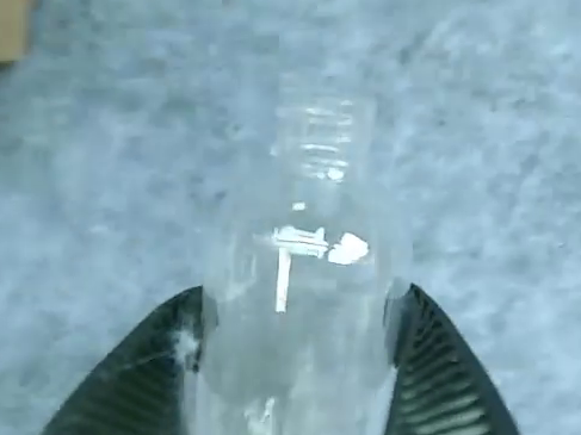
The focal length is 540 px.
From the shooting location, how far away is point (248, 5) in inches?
4.91

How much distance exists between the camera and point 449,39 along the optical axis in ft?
0.414

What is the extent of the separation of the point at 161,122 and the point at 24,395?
0.086 meters

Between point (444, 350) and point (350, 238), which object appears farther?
point (350, 238)

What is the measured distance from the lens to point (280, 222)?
131 millimetres

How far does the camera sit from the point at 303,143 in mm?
130

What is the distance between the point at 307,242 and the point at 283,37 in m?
0.049

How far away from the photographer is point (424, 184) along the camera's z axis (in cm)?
13.6

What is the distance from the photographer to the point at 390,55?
0.128m

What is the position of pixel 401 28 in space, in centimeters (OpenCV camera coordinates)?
(2.6, -4.5, 12.6)

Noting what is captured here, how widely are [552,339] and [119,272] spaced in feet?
0.390

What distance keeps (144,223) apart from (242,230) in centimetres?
2.6

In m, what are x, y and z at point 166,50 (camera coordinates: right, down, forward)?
(-0.029, -0.040, 0.128)

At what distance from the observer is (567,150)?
0.439 ft

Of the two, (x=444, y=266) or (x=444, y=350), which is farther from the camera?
(x=444, y=266)

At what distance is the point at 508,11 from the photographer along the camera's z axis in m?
0.124

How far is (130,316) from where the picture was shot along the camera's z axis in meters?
0.147

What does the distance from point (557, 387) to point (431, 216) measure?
64 mm

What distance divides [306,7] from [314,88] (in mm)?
19

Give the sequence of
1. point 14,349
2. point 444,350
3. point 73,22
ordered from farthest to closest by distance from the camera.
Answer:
point 14,349 → point 73,22 → point 444,350

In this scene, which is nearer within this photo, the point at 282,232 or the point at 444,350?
the point at 444,350

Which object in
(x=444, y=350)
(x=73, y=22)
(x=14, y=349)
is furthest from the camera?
(x=14, y=349)

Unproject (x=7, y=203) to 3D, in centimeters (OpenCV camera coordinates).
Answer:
(-7.1, -0.4, 13.8)
